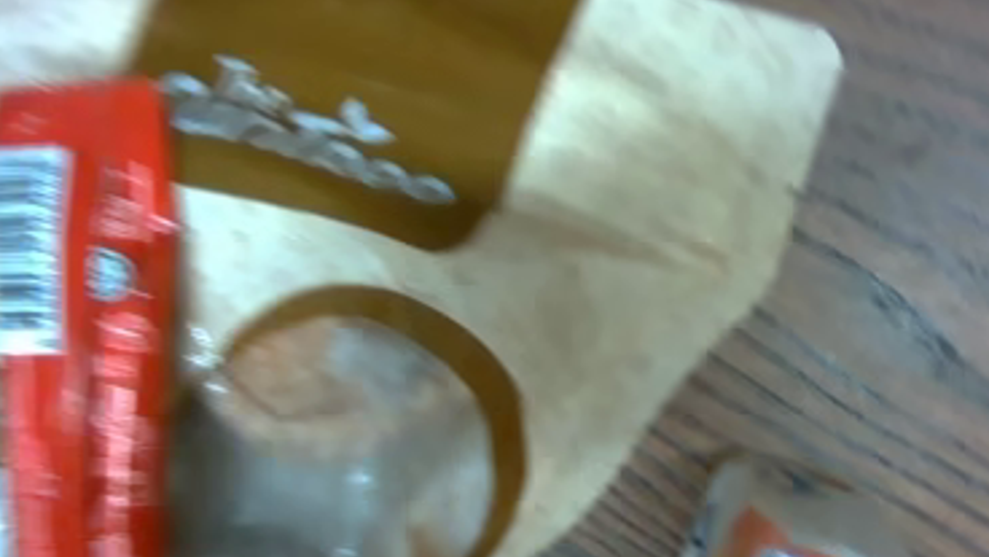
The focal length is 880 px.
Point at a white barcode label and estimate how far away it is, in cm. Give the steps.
Location: (25, 170)
Endpoints: (22, 149), (22, 353)
Size in the image = 353 - 149 = 204 px
True size ~ 3.2 cm
Depth = focal length * true size / size in the image = 880 * 3.2 / 204 = 13.8 cm
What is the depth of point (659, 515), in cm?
15.3
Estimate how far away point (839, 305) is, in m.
0.146
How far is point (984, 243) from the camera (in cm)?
14.1
